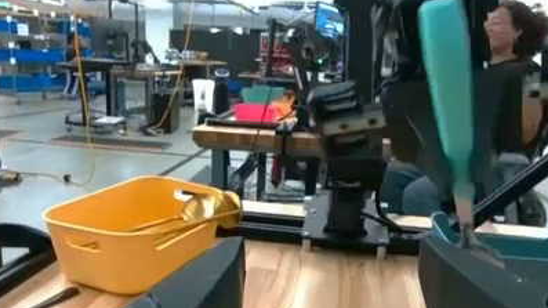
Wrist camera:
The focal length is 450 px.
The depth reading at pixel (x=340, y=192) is 0.65 metres.
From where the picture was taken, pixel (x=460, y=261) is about 0.09 metres away.
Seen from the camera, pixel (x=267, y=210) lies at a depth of 0.77 metres.
